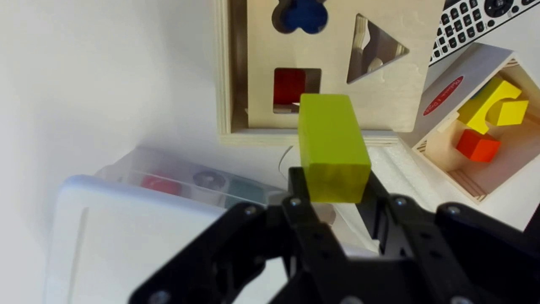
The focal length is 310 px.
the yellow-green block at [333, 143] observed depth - 15.4 centimeters.
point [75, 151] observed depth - 38.7 centimeters.
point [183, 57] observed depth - 34.4 centimeters.
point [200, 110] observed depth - 37.3 centimeters.
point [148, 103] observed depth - 36.5 centimeters.
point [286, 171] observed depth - 41.7 centimeters.
